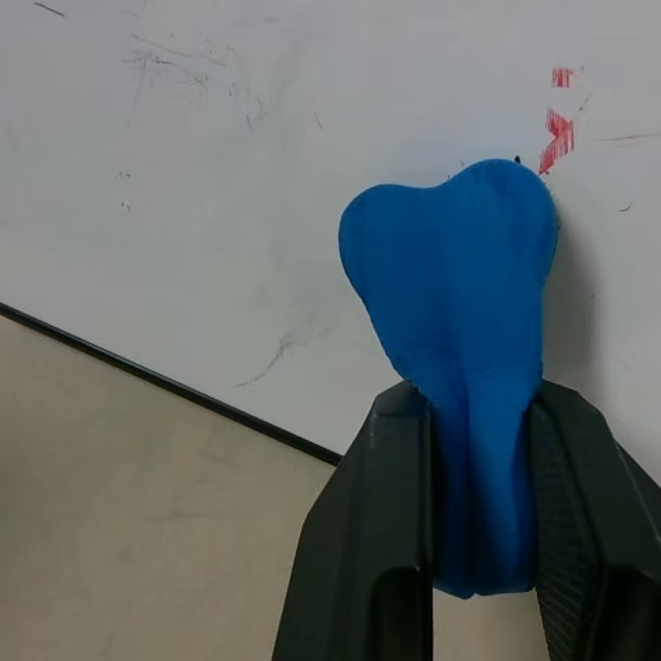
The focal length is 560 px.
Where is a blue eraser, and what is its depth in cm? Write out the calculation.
Location: (447, 262)
Opposite edges: (437, 186), (531, 584)
Apparent span = sqrt((531 - 437)**2 + (584 - 186)**2) = 409 px
Real span ~ 6.3 cm
Distance = focal length * real span / apparent span = 560 * 6.3 / 409 = 8.6 cm
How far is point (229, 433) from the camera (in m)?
0.150
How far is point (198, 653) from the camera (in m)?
0.126
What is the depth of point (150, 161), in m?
0.123
